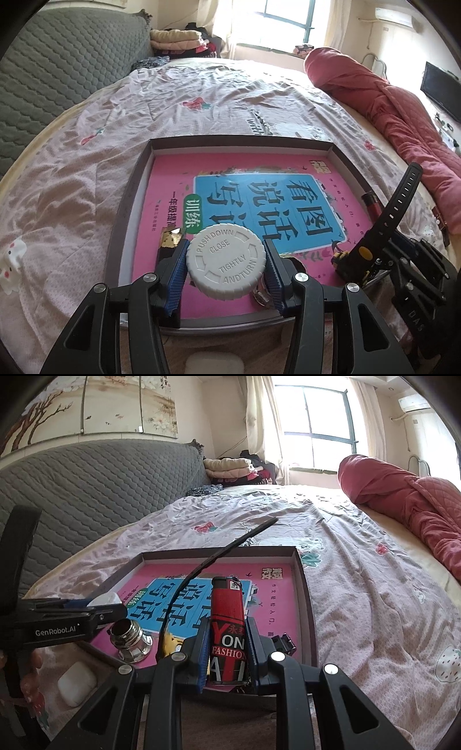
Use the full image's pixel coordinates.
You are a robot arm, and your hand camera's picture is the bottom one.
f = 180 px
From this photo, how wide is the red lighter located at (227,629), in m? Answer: 0.021
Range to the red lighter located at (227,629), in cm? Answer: 10.7
